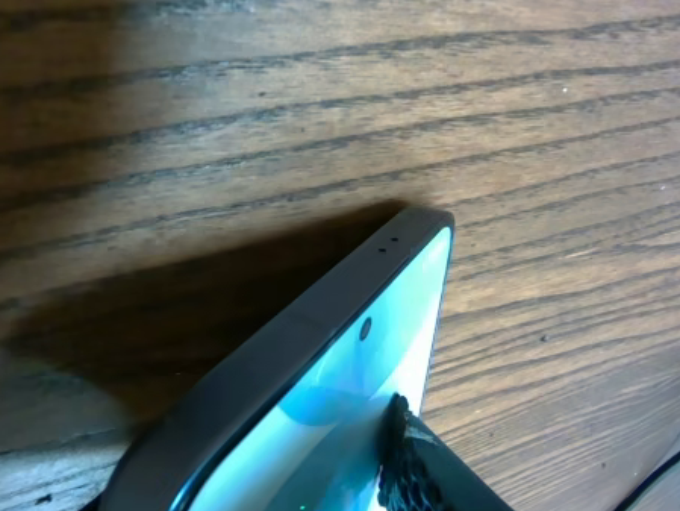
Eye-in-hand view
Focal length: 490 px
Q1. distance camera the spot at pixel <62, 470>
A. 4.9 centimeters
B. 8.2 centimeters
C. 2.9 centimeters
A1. B

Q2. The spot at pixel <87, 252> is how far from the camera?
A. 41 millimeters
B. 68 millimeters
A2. B

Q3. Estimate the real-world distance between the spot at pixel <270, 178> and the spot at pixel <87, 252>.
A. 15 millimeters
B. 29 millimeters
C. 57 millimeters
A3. B

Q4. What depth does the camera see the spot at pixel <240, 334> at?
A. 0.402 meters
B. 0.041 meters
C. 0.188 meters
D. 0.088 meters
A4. D

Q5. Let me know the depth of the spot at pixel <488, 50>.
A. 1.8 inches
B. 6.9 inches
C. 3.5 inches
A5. C

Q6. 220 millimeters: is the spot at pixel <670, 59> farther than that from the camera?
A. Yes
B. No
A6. B

